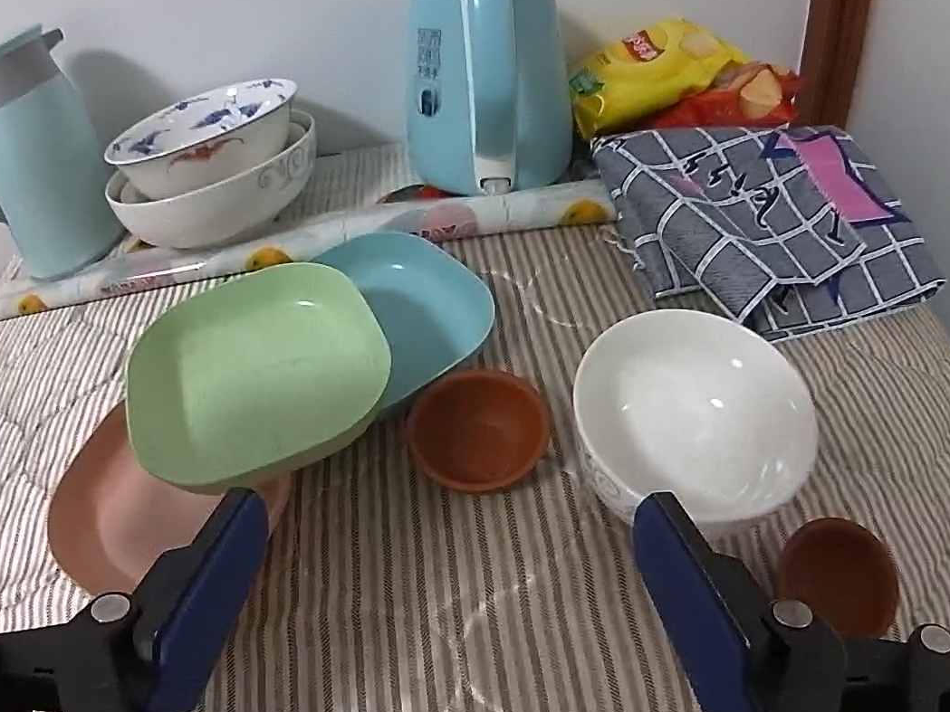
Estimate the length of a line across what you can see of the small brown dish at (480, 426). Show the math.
Actual size ≈ 7.3 cm
Edge pixels: (404, 431), (551, 431)
Size in the image = 551 - 404 = 147 px
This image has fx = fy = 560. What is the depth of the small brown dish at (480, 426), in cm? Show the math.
Distance = focal length · actual size / size in the image = 560 · 7.3 / 147 = 27.8 cm
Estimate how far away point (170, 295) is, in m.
0.411
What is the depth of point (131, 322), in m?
0.395
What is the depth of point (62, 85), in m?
0.375
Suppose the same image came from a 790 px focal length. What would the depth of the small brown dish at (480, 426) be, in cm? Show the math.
Distance = focal length · actual size / size in the image = 790 · 7.3 / 147 = 39.2 cm
